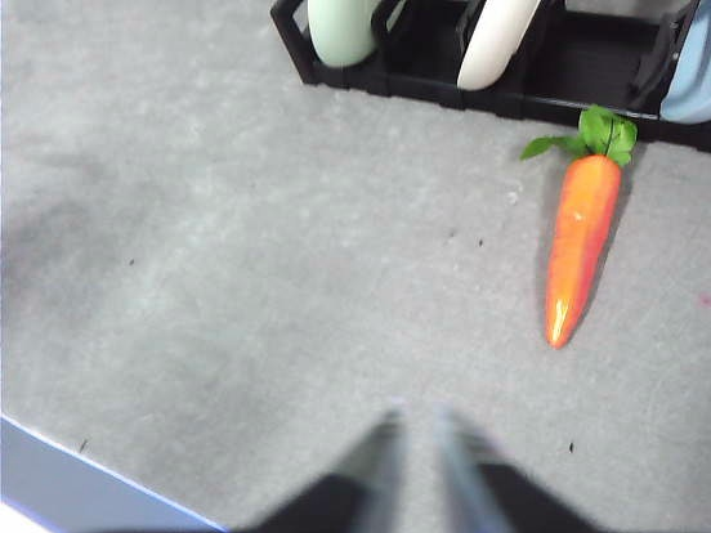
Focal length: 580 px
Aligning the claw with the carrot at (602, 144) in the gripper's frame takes 13 cm to the right and 3 cm up.
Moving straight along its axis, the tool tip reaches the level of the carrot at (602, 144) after 32 cm.
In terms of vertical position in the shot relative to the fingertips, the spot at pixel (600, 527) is further down.
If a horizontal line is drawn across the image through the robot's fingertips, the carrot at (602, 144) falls above it.
